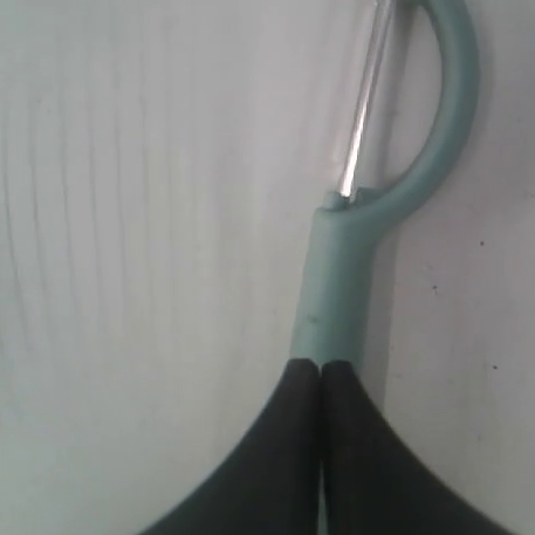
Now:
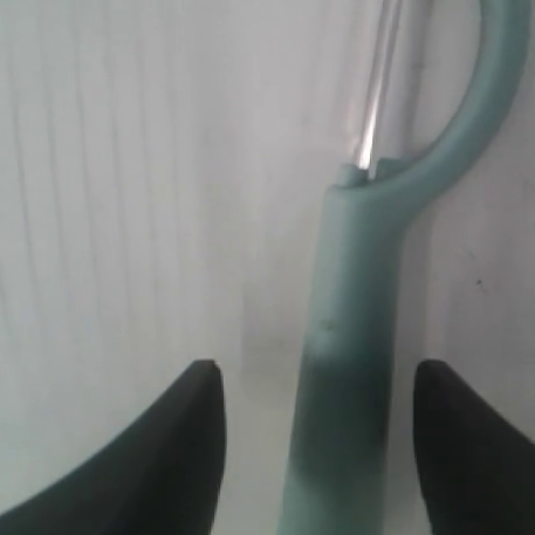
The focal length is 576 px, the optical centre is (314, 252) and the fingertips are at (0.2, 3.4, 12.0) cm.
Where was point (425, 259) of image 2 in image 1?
[392, 268]
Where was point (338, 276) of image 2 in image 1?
[322, 281]
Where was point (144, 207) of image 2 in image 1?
[165, 220]
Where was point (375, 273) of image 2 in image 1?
[351, 279]
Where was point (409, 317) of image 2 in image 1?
[377, 313]
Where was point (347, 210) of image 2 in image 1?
[331, 228]
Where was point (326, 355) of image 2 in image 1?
[310, 342]
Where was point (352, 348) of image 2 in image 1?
[331, 338]
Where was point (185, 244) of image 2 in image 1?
[197, 251]
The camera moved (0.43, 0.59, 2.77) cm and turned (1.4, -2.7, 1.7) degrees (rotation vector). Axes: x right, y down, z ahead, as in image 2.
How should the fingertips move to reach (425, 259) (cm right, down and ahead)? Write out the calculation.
Match in image 1: (392, 268)
Lens distortion: small
Without the rotation = (392, 268) rotated by (-1.4, 2.7, -1.7) degrees = (421, 280)
Disparity in y = 280 - 259 = 21 px
Pixels from centre = 280 - 252 = 28 px
Depth = (focal length * move down - pixels from centre * move ahead) / disparity = (576 * 0.59 - 28 * 2.77) / 21 = (339.84 - 77.56) / 21 = 262.28 / 21 = 12.5 cm
Right of the camera = (x - centre x) * depth / focal length = (425 - 314) * 12.5 / 576 = 2.4 cm
Down from the camera = (y - centre y) * depth / focal length = (259 - 252) * 12.5 / 576 = 0.2 cm
Offset = (right, down, depth) - fingertips = (2.4, 0.2, 12.5) - (0.2, 3.4, 12.0) = (2.2, -3.2, 0.5) cm
Would closing now pinch that exact spot? no
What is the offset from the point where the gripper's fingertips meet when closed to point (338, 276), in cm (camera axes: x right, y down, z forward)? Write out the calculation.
Match in image 1: (322, 281)
Lens distortion: small
Without the rotation = (322, 281) rotated by (-1.4, 2.7, -1.7) degrees = (350, 295)
Disparity in y = 295 - 276 = 19 px
Pixels from centre = 295 - 252 = 43 px
Depth = (focal length * move down - pixels from centre * move ahead) / disparity = (576 * 0.59 - 43 * 2.77) / 19 = (339.84 - 119.11) / 19 = 220.73 / 19 = 11.6 cm
Right of the camera = (x - centre x) * depth / focal length = (338 - 314) * 11.6 / 576 = 0.5 cm
Down from the camera = (y - centre y) * depth / focal length = (276 - 252) * 11.6 / 576 = 0.5 cm
Offset = (right, down, depth) - fingertips = (0.5, 0.5, 11.6) - (0.2, 3.4, 12.0) = (0.3, -2.9, -0.4) cm
Would closing now pinch that exact spot? no
